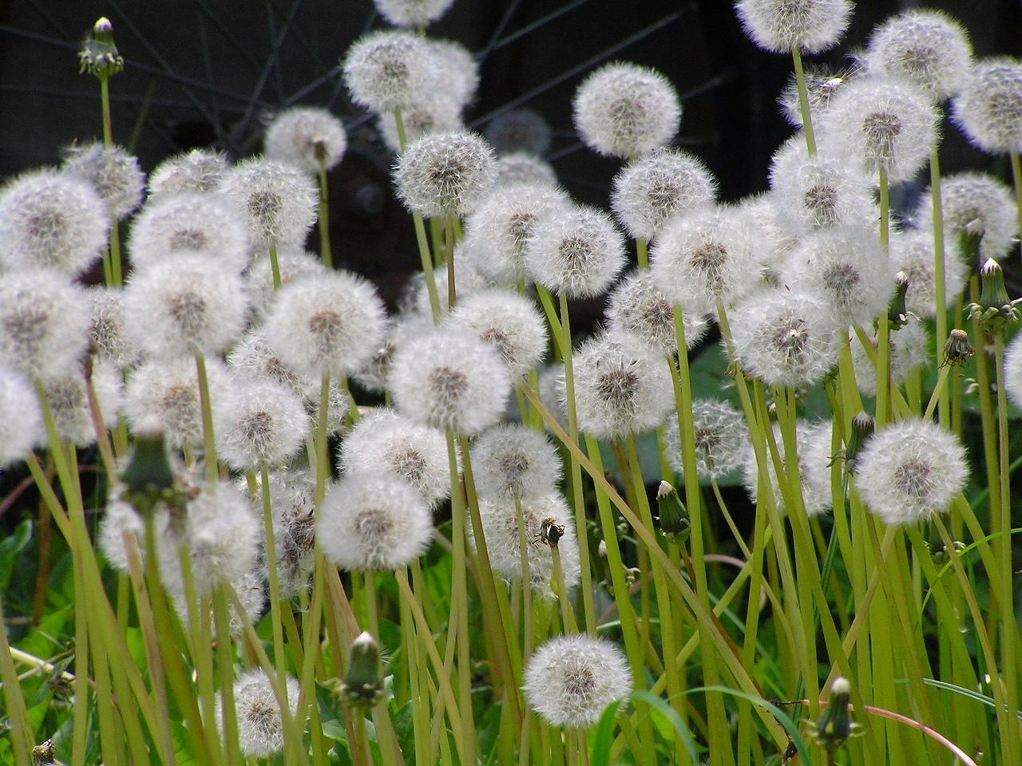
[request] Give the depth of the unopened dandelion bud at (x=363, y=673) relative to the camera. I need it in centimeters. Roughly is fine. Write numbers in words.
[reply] fifty-three centimetres
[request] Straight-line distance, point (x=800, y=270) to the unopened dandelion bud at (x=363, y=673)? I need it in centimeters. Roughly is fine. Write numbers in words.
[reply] twenty-five centimetres
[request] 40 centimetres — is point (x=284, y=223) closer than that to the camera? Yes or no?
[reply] no
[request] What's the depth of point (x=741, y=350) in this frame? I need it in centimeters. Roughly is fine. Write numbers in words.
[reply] sixty-five centimetres
